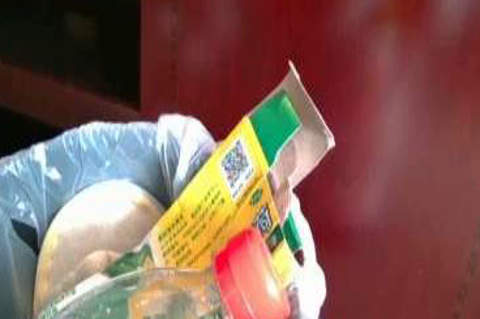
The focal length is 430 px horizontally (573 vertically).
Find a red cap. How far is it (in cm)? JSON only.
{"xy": [255, 300], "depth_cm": 15.4}
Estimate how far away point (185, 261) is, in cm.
22.6
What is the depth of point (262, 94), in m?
0.47
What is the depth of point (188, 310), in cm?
16.3
